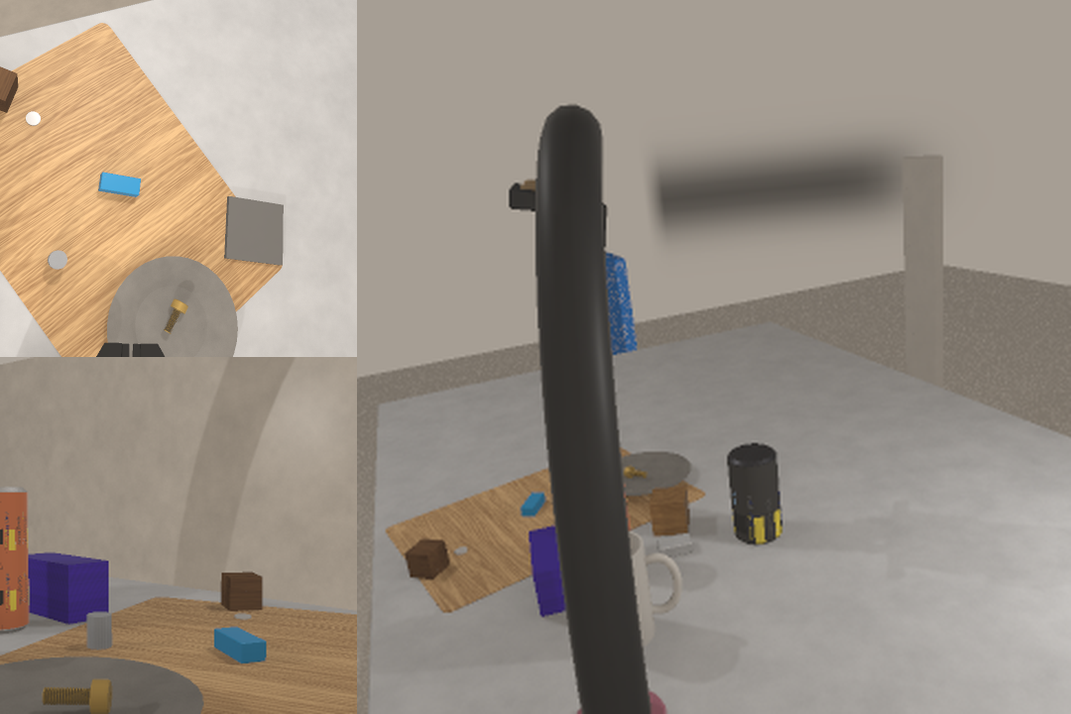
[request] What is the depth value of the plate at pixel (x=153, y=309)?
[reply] 456mm
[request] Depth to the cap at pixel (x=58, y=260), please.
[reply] 406mm
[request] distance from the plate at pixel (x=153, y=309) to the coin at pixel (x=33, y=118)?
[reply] 272mm
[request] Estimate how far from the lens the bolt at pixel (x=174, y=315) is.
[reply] 452mm
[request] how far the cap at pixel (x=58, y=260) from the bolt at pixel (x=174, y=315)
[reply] 151mm
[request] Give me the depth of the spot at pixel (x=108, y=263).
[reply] 452mm
